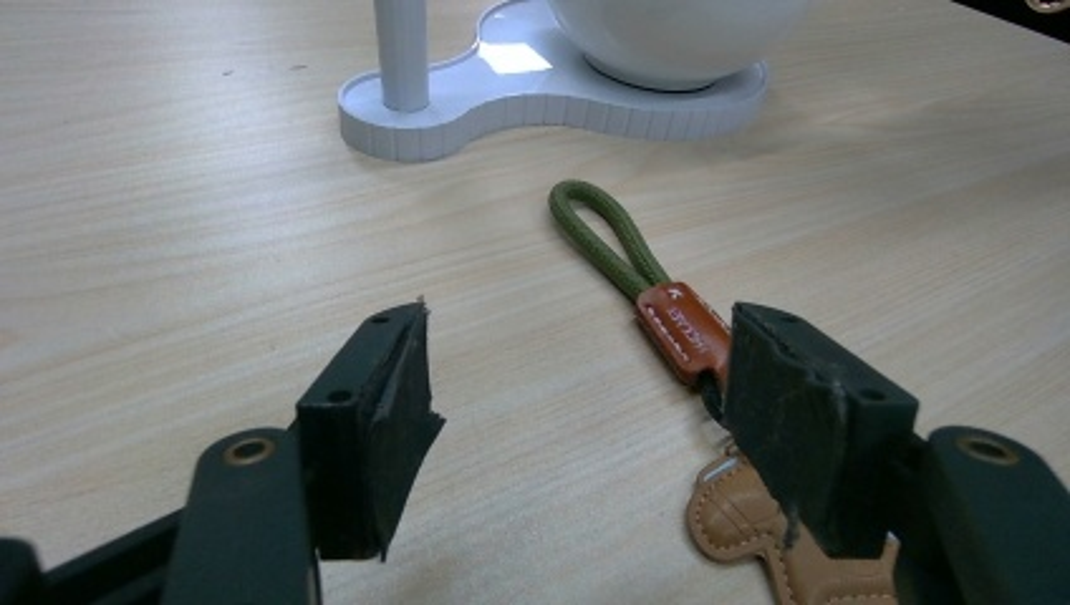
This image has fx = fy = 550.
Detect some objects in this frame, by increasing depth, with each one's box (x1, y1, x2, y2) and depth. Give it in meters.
1. green cord leather keychain: [548, 179, 732, 421]; 0.160 m
2. white mug stand: [338, 0, 767, 161]; 0.274 m

